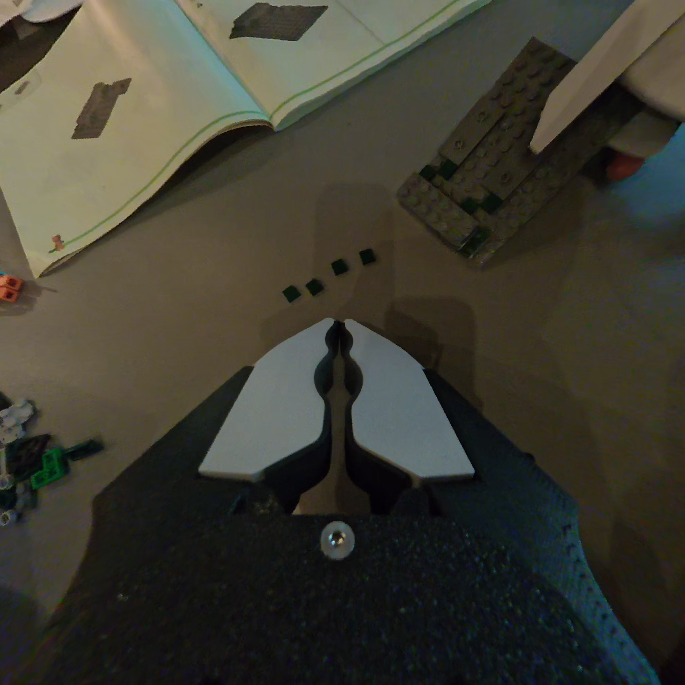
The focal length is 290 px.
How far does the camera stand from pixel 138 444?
0.535 feet

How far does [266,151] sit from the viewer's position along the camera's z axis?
20.0 centimetres

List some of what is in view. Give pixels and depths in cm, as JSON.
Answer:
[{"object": "grey plate assembly", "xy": [493, 155], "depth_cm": 15.3}, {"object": "desk", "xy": [556, 370], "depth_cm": 15.2}, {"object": "booklet", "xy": [155, 92], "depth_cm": 19.6}]

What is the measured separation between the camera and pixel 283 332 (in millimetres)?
170

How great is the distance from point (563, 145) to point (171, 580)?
0.707ft

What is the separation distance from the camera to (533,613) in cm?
4.2

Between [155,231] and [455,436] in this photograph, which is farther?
[155,231]

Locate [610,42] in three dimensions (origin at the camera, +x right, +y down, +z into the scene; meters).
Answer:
(0.102, -0.114, 0.109)

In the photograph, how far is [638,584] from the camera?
0.421 feet

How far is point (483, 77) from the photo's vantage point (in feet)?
0.64

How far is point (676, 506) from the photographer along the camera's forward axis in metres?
0.13

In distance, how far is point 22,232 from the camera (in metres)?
0.20

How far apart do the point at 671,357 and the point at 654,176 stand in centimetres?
10.9

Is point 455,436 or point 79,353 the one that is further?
point 79,353

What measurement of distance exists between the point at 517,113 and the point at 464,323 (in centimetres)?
11.0

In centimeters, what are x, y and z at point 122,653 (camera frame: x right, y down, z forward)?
(-2.9, 4.1, 3.8)

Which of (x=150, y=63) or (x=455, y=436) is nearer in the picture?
(x=455, y=436)

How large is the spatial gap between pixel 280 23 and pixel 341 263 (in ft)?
0.68
